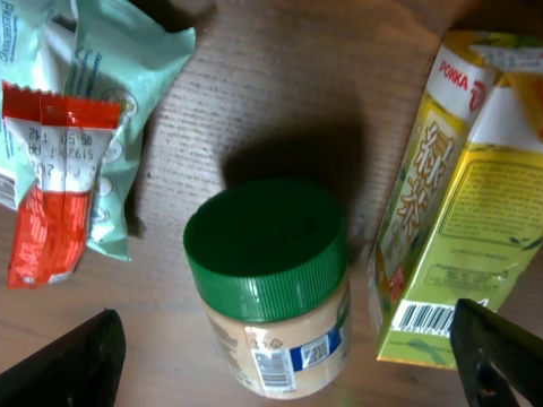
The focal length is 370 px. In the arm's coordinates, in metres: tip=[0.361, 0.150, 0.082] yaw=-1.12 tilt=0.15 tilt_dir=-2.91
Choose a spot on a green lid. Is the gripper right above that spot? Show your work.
Green lid: at (264, 239)
Spot straight below the gripper: (286, 188)
Offset right in the picture ≈ -0.008 m
Offset up in the picture ≈ -0.006 m
Picture right, in the arm's axes = (cos(yaw), sin(yaw)) = (cos(-1.12), sin(-1.12)) = (0.436, -0.900)
Picture up, in the arm's axes = (-sin(yaw), cos(yaw)) = (0.900, 0.436)
Move = offset right * picture right + offset up * picture up = -0.008 * (0.436, -0.900) + (-0.006) * (0.900, 0.436) = (-0.009, 0.005) m
New position = tip + move = (0.361, 0.150) + (-0.009, 0.005) = (0.352, 0.155) m
Distance to move = sqrt((-0.009)^2 + 0.005^2) = 0.010 m
Lined up (within 0.02 m)? 0.010 < 0.02, so yes
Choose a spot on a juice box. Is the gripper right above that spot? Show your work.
Juice box: at (523, 117)
Spot straight below the gripper: (286, 188)
Offset right in the picture ≈ 0.065 m
Offset up in the picture ≈ 0.046 m
Picture right, in the arm's axes = (cos(yaw), sin(yaw)) = (cos(-1.12), sin(-1.12)) = (0.436, -0.900)
Picture up, in the arm's axes = (-sin(yaw), cos(yaw)) = (0.900, 0.436)
Move = offset right * picture right + offset up * picture up = 0.065 * (0.436, -0.900) + 0.046 * (0.900, 0.436) = (0.070, -0.038) m
New position = tip + move = (0.361, 0.150) + (0.070, -0.038) = (0.431, 0.112) m
Distance to move = sqrt(0.070^2 + (-0.038)^2) = 0.080 m
Lined up (within 0.02 m)? 0.080 >= 0.02, so no
